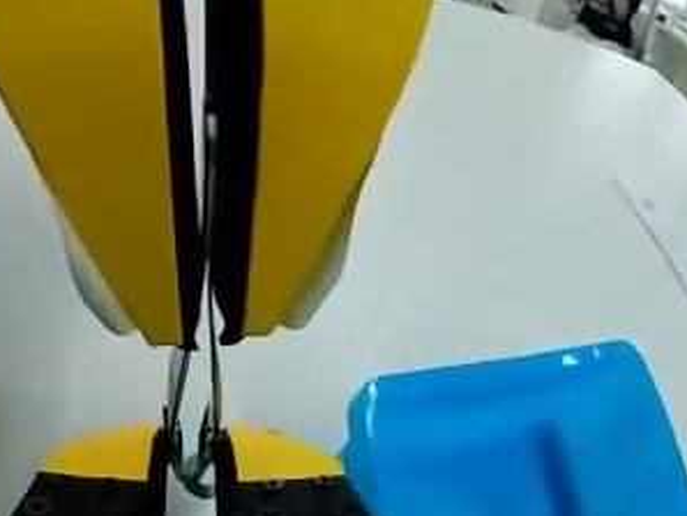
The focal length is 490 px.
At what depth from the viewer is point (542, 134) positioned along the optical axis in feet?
1.302

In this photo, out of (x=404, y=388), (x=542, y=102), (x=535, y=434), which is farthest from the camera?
(x=542, y=102)

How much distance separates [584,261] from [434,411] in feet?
0.639

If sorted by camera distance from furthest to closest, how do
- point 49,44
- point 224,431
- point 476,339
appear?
point 476,339 > point 224,431 > point 49,44

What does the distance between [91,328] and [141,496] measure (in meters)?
0.112

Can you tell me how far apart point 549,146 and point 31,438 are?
1.331 feet

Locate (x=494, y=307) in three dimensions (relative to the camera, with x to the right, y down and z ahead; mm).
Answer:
(76, 25, 235)

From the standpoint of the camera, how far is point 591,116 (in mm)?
475

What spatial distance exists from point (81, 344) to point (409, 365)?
129mm

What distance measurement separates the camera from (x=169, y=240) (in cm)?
4.6

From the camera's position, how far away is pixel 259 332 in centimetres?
5.6

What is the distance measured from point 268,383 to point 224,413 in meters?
0.020

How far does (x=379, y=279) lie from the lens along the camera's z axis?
0.743ft

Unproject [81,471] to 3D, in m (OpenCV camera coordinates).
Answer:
(-0.046, 0.042, 0.076)

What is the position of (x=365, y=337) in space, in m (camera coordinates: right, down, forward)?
(0.010, 0.033, 0.202)

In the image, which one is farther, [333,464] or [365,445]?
[365,445]

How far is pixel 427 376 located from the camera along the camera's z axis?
0.130 meters

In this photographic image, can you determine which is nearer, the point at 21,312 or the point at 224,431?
the point at 224,431

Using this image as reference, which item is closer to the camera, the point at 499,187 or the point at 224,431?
the point at 224,431

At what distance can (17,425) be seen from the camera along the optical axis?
130mm

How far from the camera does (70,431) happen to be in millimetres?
137

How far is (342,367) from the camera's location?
0.618ft

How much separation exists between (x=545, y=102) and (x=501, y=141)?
145 millimetres
